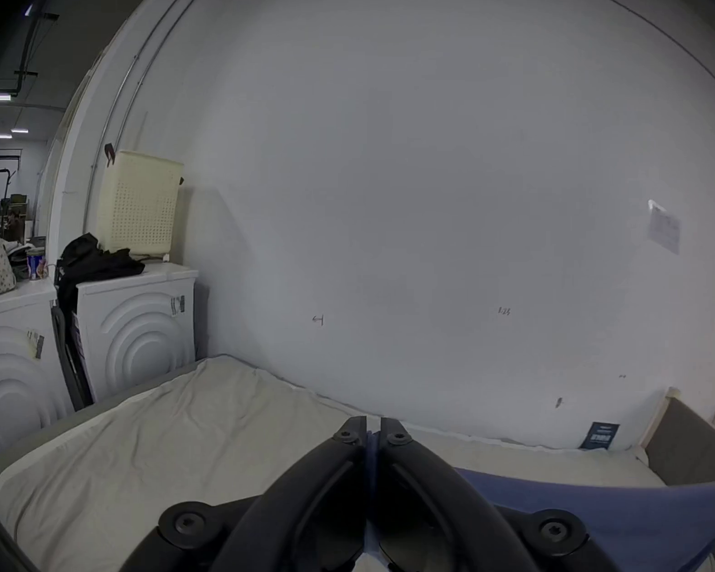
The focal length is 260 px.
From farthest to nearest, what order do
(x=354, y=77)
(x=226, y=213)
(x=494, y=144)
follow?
(x=226, y=213) > (x=354, y=77) > (x=494, y=144)

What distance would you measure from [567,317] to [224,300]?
1.420 metres

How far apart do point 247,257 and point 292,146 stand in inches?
19.74

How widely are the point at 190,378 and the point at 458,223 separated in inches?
42.18

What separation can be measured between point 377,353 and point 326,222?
0.513 meters

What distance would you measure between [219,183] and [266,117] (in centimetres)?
38.4

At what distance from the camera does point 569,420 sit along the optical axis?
0.683m

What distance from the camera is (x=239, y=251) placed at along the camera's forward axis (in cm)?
107.8

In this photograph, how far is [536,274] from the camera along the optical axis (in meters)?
0.716

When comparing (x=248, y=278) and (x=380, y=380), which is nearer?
(x=380, y=380)

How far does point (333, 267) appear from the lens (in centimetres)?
93.6

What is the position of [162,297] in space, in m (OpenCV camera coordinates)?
(-0.793, 0.030, 0.867)

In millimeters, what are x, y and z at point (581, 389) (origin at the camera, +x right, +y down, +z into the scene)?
(832, 375, 669)

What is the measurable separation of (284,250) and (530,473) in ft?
3.920

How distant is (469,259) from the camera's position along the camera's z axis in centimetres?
78.5

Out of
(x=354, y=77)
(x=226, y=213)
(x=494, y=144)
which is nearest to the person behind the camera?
(x=494, y=144)

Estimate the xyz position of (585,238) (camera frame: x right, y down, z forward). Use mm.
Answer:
(767, -181, 643)

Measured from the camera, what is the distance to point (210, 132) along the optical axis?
110.5 cm

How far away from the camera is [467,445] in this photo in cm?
70.6

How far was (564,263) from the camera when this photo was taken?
678 mm

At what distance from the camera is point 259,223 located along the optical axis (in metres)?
1.031

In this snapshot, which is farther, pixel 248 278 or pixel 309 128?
pixel 248 278

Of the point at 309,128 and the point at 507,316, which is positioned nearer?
the point at 507,316
